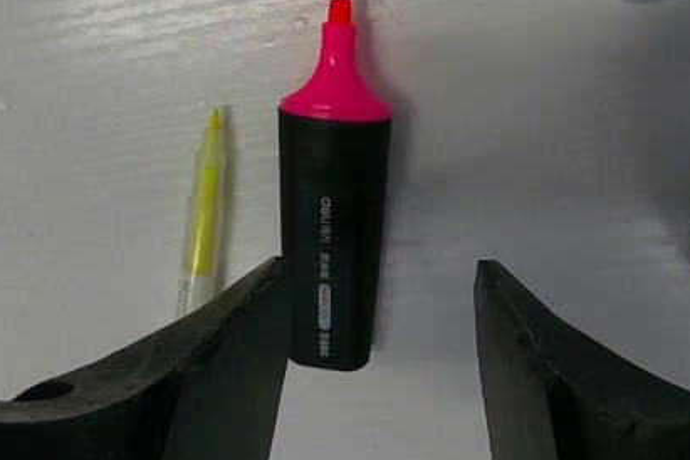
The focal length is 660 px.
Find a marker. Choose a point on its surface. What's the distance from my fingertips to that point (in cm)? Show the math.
Where the fingertips would meet: pixel (381, 276), depth ≈ 14.9 cm
Marker: pixel (334, 125), depth ≈ 15.4 cm
Ahead = object depth - fingertip depth = 15.4 - 14.9 = 0.5 cm
Right of the fingertips ≈ -1.1 cm
Down from the fingertips ≈ -3.5 cm
Total distance = √(ahead² + right² + down²) = √(0.5² + (-1.1)² + (-3.5)²) = 3.7 cm
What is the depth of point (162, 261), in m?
0.189
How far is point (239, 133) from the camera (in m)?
0.173
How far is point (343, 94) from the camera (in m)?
0.154
